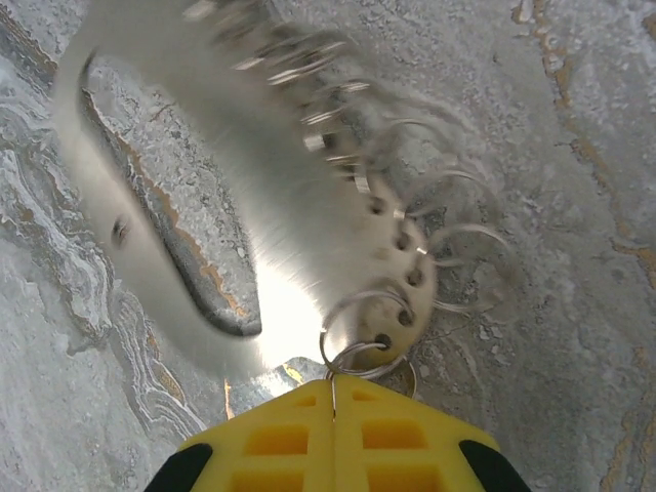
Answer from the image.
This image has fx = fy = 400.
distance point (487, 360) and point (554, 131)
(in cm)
around 5.4 cm

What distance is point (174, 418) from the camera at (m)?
around 0.125 m

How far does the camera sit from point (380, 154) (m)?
around 0.100 m

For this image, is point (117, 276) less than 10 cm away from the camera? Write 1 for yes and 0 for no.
0

